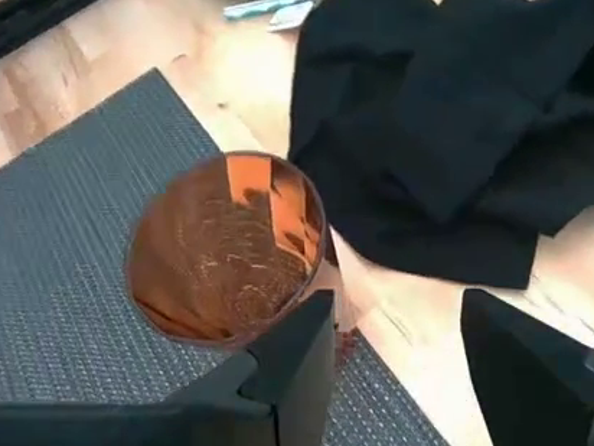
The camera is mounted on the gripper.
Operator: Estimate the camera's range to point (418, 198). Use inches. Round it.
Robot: 13 in.
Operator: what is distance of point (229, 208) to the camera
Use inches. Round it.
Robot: 10 in.
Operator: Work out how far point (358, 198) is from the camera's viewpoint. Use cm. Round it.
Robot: 37 cm.
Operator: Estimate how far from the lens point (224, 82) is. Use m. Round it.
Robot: 0.48 m.
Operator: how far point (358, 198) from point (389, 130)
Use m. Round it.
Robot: 0.06 m.
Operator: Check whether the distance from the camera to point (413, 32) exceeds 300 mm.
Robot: Yes.
